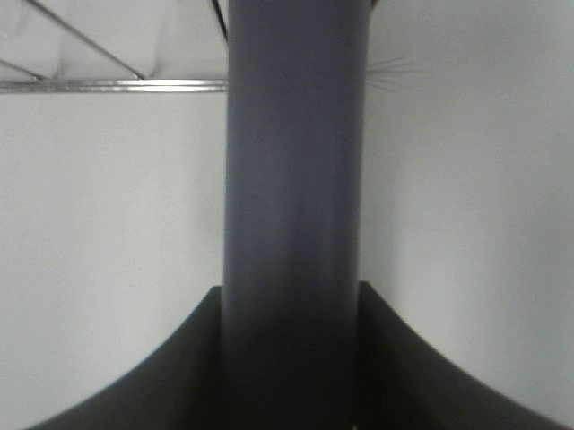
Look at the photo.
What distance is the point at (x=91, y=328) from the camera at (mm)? Its depth is about 173mm.
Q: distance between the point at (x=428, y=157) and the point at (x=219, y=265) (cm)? About 8.9cm apart.
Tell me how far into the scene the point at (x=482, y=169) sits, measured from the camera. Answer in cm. About 17.0cm.
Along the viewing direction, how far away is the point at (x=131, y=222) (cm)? It's 16.8cm away.
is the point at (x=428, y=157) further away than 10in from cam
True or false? false
